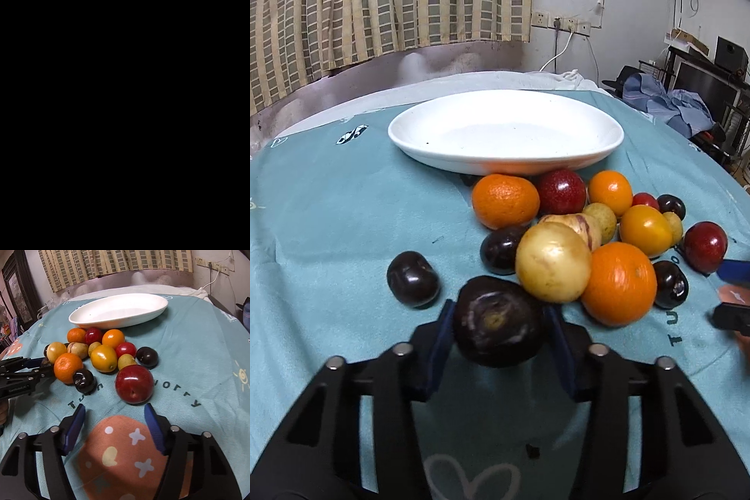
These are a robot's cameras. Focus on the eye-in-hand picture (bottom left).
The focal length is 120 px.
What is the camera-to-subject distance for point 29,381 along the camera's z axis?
116mm

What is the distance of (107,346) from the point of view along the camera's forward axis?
0.163 m

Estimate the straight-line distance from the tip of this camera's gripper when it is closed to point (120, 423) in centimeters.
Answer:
1.9

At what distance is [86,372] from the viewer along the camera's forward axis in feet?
0.476

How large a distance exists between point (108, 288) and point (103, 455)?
4.209 feet

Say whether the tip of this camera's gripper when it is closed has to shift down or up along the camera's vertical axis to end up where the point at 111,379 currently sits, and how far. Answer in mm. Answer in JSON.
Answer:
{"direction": "up", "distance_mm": 31}

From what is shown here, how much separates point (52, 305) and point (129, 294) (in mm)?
1075

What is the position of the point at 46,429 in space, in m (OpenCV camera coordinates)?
(-0.103, 0.073, 0.118)

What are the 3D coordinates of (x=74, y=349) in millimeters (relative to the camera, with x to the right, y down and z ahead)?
(-80, -42, 176)

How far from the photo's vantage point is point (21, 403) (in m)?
0.154

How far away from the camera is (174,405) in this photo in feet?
0.382

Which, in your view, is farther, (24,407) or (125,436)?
(24,407)

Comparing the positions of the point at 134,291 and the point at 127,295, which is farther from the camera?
the point at 134,291

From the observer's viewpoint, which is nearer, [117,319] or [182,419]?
[182,419]

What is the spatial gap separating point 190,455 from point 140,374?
0.317 feet

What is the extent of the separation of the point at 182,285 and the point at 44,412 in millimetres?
1215

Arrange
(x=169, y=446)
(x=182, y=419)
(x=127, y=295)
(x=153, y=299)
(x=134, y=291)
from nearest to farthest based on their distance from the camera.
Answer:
(x=169, y=446) → (x=182, y=419) → (x=153, y=299) → (x=127, y=295) → (x=134, y=291)

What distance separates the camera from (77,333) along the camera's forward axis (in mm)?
207

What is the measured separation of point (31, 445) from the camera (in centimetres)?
5.2

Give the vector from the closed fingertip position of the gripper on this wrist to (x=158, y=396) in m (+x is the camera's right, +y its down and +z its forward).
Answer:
(0.048, -0.012, 0.000)

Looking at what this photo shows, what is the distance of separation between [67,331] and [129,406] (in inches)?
11.09

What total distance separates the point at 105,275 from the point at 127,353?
3.442 feet

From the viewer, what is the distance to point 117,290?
0.518m

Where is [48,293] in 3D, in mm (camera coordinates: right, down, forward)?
(-979, -1091, 1039)

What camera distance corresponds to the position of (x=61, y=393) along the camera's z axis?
0.158m

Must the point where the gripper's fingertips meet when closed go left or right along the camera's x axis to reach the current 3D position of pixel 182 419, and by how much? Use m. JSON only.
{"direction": "right", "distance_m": 0.069}

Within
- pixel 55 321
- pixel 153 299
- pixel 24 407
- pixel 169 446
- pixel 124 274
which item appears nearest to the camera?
pixel 169 446
